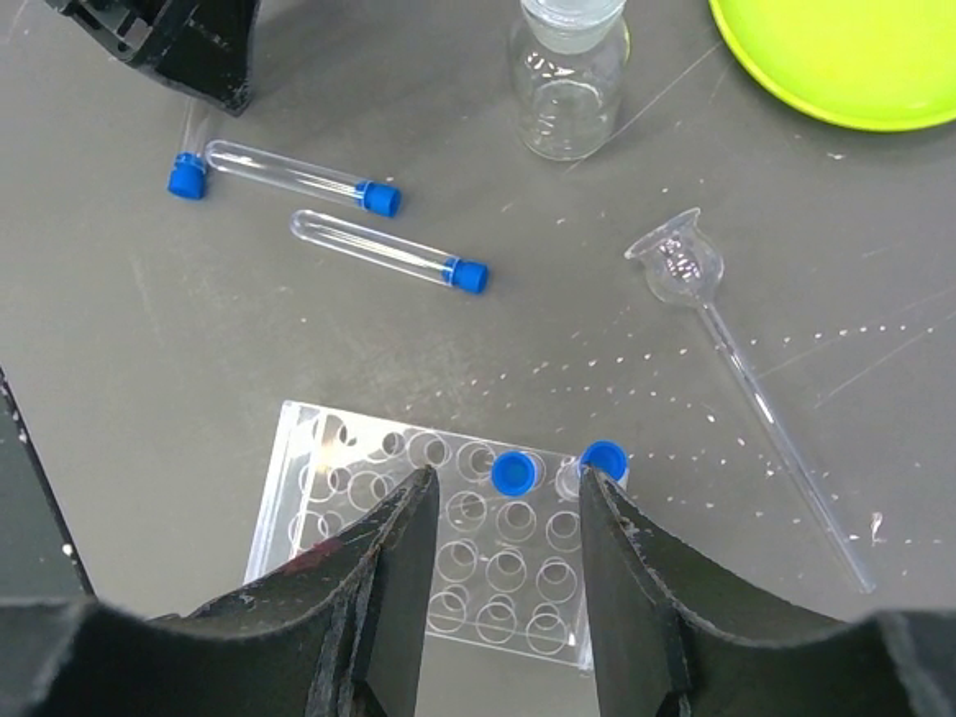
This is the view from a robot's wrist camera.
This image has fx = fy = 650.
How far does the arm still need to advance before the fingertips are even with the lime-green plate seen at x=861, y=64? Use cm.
about 21.0 cm

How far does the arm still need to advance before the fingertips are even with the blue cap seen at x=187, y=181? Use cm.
about 17.0 cm

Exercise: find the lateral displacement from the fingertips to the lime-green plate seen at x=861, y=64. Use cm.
right: 15.2 cm

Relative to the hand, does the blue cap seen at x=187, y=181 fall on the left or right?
left

